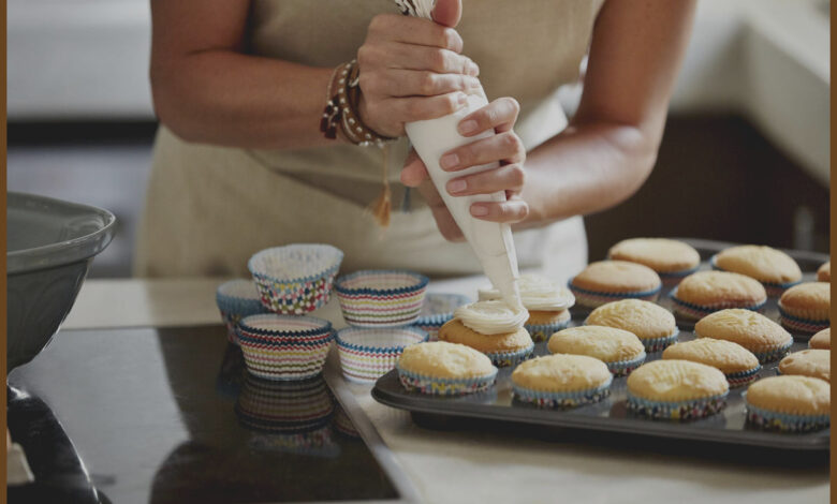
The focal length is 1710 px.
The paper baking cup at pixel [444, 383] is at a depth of 118.4 centimeters.
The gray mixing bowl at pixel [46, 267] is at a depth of 118.4 centimeters.
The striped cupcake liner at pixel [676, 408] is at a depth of 114.8 centimeters.
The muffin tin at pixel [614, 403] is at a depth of 118.0 centimeters.
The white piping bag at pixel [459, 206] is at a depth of 128.4 centimeters.
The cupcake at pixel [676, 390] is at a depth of 114.8 centimeters.
